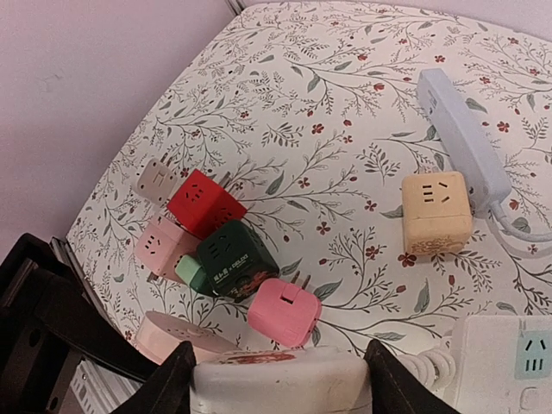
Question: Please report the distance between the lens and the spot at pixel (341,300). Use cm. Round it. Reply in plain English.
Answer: Around 27 cm.

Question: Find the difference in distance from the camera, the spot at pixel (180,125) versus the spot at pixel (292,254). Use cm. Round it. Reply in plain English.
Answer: About 18 cm further away.

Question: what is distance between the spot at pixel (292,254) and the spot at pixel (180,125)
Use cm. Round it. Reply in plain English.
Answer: About 33 cm apart.

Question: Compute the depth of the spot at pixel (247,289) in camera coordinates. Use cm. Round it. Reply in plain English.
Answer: Estimated at 29 cm.

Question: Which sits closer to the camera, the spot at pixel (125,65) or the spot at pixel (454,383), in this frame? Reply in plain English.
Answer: The spot at pixel (454,383), by the look of it.

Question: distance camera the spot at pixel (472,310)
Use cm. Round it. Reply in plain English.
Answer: Somewhere near 21 cm.

